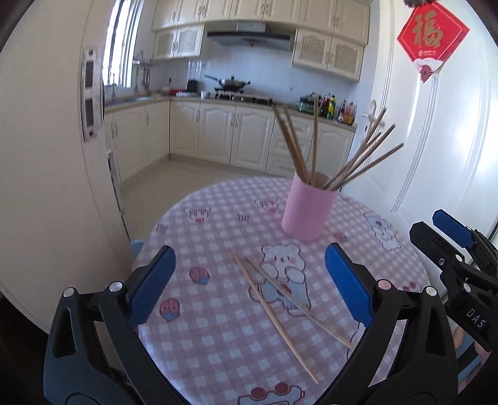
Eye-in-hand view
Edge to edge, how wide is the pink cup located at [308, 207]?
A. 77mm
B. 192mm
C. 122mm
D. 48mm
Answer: A. 77mm
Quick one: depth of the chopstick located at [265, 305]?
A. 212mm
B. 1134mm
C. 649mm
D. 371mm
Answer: A. 212mm
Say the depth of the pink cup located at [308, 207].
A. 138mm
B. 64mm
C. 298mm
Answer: C. 298mm
